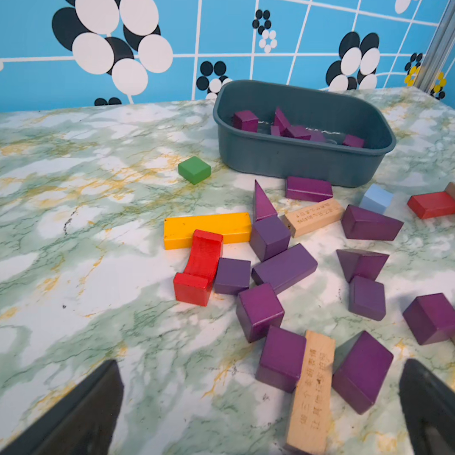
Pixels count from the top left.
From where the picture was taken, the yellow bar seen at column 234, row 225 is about 30.6 centimeters away.
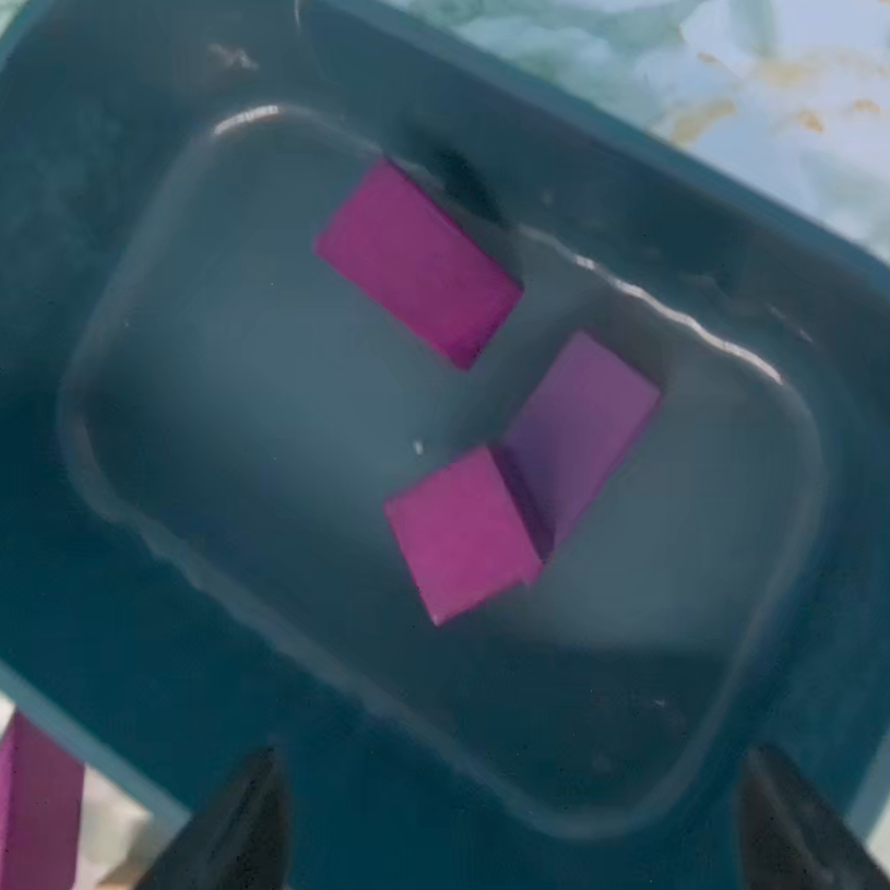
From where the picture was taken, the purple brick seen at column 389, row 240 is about 19.3 centimeters away.
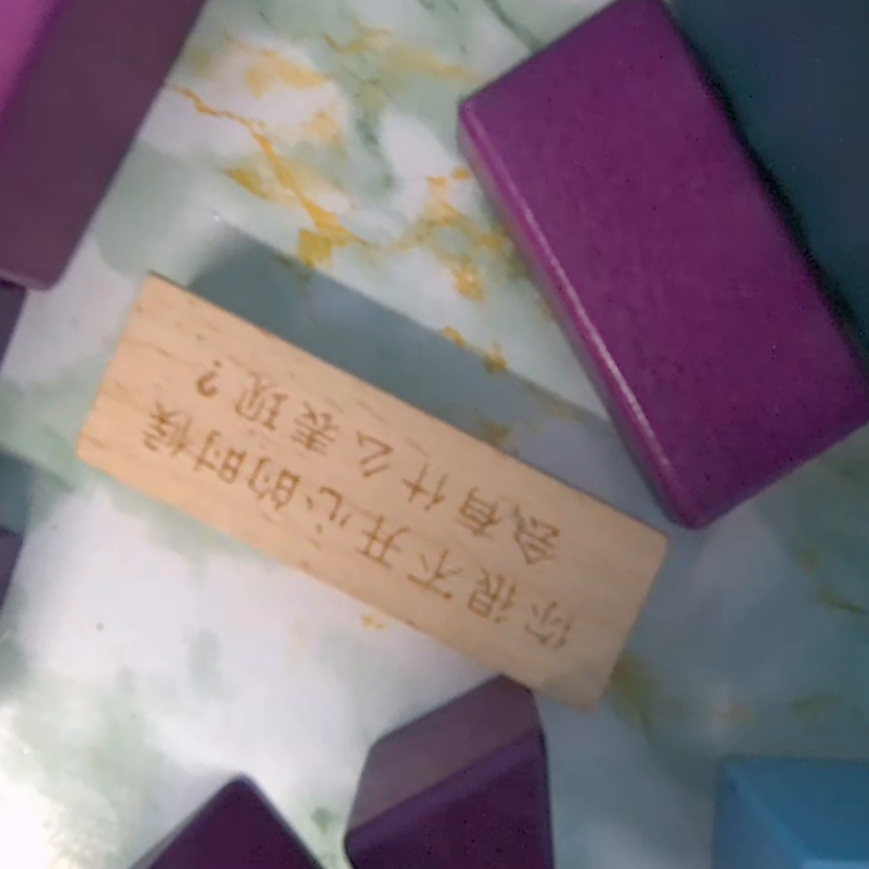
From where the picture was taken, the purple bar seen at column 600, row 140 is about 10.8 centimeters away.
